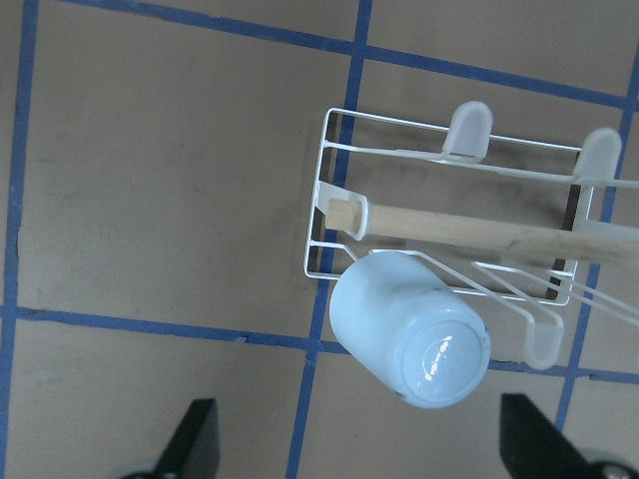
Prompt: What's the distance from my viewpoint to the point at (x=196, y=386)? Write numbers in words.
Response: thirty-eight centimetres

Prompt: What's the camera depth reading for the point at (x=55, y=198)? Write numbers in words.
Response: thirty-five centimetres

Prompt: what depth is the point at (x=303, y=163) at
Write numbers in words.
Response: thirty-six centimetres

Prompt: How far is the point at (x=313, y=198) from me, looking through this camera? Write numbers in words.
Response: thirty-six centimetres

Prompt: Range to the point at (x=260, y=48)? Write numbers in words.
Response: thirty-five centimetres

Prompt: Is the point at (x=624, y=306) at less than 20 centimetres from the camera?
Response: no

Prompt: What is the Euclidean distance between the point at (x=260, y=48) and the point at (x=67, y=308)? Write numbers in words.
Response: twenty-five centimetres

